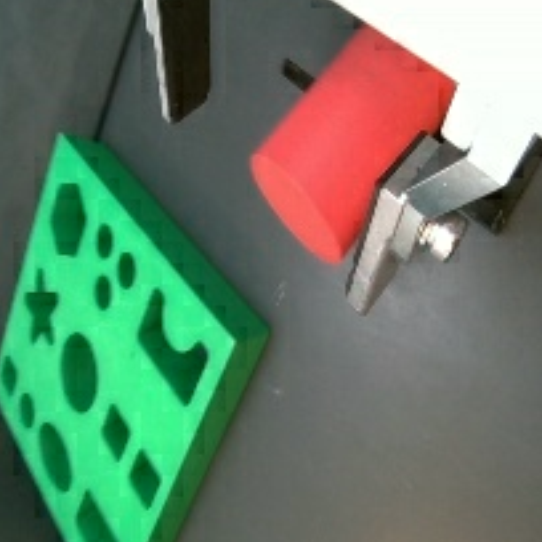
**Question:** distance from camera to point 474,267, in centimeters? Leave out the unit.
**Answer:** 25.0

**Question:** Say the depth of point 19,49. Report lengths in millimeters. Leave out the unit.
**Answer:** 357

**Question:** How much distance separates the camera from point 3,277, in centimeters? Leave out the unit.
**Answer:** 42.6

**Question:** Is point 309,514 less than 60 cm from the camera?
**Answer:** Yes

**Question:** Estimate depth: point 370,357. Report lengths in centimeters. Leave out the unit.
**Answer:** 27.9

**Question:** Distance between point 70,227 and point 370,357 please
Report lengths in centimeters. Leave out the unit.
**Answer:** 28.6

